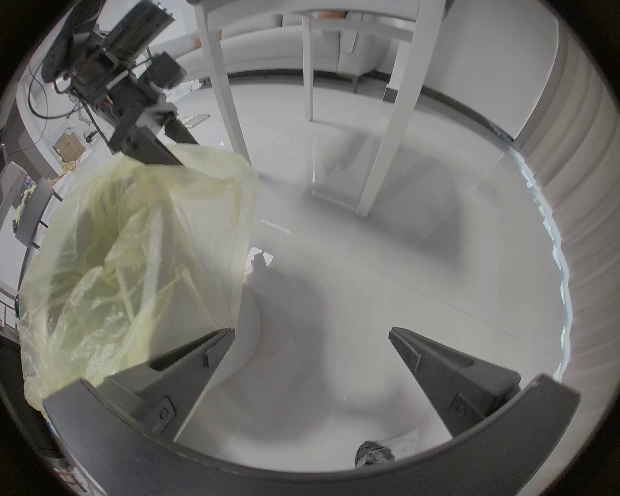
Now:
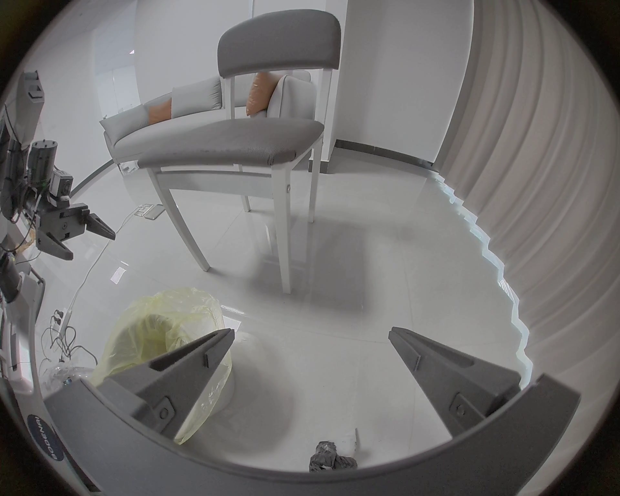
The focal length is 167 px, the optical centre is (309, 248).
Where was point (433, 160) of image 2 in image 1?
[514, 136]
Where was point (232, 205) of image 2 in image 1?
[289, 114]
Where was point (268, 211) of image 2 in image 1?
[336, 123]
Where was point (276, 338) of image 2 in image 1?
[336, 277]
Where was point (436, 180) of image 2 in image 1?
[514, 158]
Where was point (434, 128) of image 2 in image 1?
[520, 102]
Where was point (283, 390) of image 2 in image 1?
[332, 361]
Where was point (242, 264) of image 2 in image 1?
[297, 171]
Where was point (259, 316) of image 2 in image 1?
[314, 240]
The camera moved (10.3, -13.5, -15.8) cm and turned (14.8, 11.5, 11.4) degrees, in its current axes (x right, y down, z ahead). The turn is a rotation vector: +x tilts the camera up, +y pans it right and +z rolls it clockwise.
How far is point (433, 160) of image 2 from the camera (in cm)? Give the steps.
Same point in image 1: (514, 136)
Lens distortion: too large to triangulate
Depth ≈ 143.6 cm
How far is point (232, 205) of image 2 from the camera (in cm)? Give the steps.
Same point in image 1: (289, 114)
Lens distortion: too large to triangulate
Depth ≈ 84.5 cm
